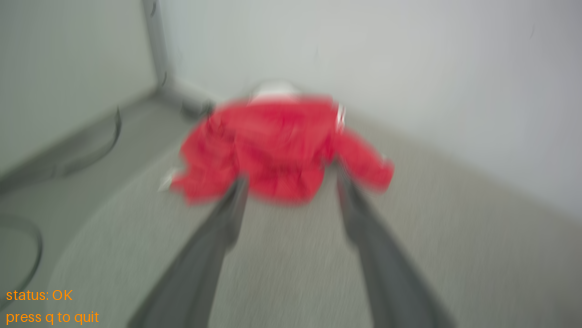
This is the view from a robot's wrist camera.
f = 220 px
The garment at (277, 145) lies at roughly 25.8 centimetres from the camera.
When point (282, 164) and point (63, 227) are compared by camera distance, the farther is point (63, 227).
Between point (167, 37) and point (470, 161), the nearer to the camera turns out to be point (470, 161).
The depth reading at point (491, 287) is 24.3 centimetres.
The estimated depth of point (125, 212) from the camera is 23.6 centimetres.
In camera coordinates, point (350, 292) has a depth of 21.7 centimetres.
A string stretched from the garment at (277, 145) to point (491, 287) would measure 30.0 centimetres.
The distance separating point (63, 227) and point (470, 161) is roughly 104.4 centimetres.
